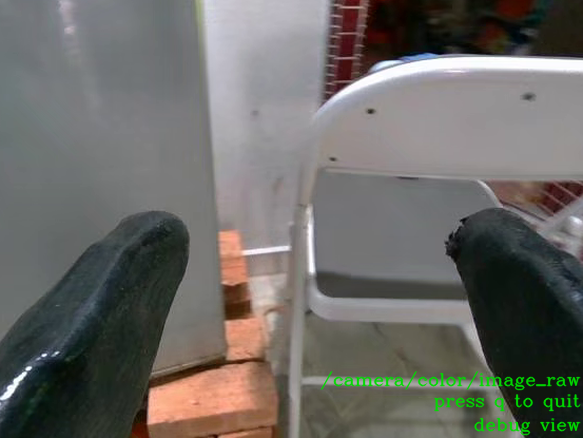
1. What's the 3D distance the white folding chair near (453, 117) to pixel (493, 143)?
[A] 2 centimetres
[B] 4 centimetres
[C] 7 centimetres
C
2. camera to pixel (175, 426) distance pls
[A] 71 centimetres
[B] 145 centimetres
A
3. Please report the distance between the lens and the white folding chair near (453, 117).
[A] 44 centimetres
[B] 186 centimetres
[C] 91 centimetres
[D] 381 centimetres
A
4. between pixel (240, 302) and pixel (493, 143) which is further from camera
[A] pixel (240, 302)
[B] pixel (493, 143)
A
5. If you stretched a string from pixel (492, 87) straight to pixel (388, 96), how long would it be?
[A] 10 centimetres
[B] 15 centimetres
A
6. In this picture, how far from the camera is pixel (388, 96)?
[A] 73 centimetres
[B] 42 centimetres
B
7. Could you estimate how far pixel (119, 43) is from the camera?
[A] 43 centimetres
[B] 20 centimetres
A
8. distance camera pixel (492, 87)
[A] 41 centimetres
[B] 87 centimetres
A
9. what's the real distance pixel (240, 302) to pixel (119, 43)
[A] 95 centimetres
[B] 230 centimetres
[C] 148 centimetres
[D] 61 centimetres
D
